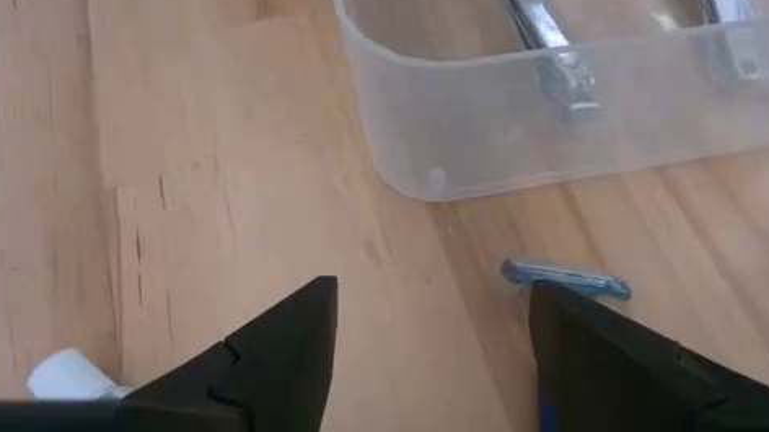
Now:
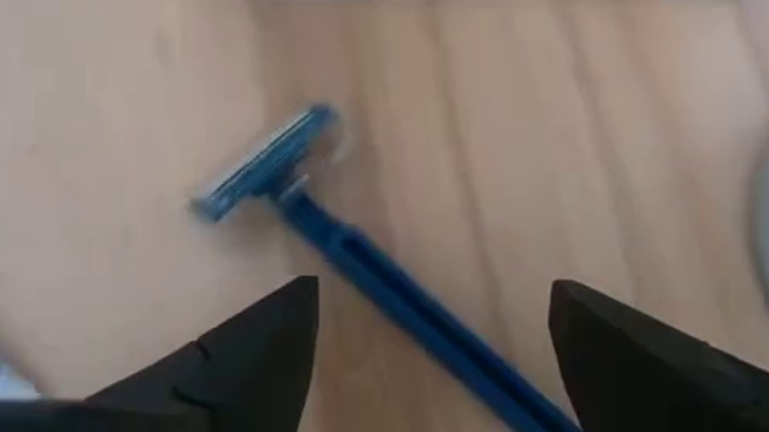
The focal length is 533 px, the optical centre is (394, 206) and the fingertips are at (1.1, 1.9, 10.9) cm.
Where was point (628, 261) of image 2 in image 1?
[768, 349]
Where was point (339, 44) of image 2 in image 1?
[503, 227]
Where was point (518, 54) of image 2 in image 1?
[640, 214]
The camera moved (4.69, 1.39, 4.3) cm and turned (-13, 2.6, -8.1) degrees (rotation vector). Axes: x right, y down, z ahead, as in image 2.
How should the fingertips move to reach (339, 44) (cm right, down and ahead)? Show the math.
Same point in image 1: (503, 227)
Lens distortion: small
Without the rotation = (503, 227) rotated by (13, -2.6, 8.1) degrees = (484, 119)
Shift in x = 484 - 339 = 145 px
Pixels from centre = 484 - 394 = 90 px
Depth = (focal length * move right - pixels from centre * move ahead) / shift = (533 * 4.69 - 90 * 4.3) / 145 = (2499.77 - 387) / 145 = 2112.77 / 145 = 14.6 cm
Right of the camera = (x - centre x) * depth / focal length = (339 - 394) * 14.6 / 533 = -1.5 cm
Down from the camera = (y - centre y) * depth / focal length = (44 - 206) * 14.6 / 533 = -4.4 cm
From the fingertips = (right, down, depth) - fingertips = (-1.5, -4.4, 14.6) - (1.1, 1.9, 10.9) = (-2.6, -6.3, 3.7) cm
Between the fingers? no
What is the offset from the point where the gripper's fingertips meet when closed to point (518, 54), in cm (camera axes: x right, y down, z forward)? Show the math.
Same point in image 1: (640, 214)
Lens distortion: small
Without the rotation = (640, 214) rotated by (13, -2.6, 8.1) degrees = (620, 126)
Shift in x = 620 - 518 = 102 px
Pixels from centre = 620 - 394 = 226 px
Depth = (focal length * move right - pixels from centre * move ahead) / shift = (533 * 4.69 - 226 * 4.3) / 102 = (2499.77 - 971.8) / 102 = 1527.97 / 102 = 15.0 cm
Right of the camera = (x - centre x) * depth / focal length = (518 - 394) * 15.0 / 533 = 3.5 cm
Down from the camera = (y - centre y) * depth / focal length = (54 - 206) * 15.0 / 533 = -4.3 cm
From the fingertips = (right, down, depth) - fingertips = (3.5, -4.3, 15.0) - (1.1, 1.9, 10.9) = (2.4, -6.2, 4.1) cm
Between the fingers? no
